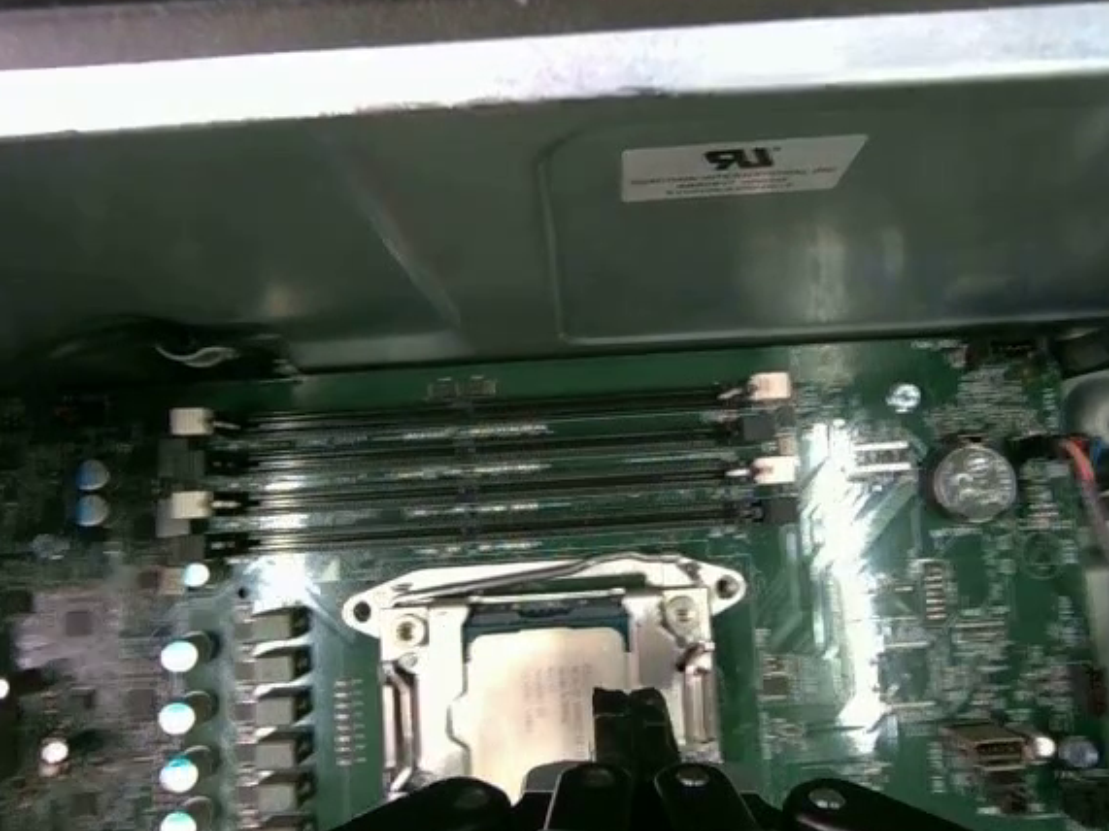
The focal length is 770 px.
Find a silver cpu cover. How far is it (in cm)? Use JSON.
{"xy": [496, 651], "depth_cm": 19.1}
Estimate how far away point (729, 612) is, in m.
0.200
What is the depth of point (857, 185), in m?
0.108
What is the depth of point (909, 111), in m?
0.087
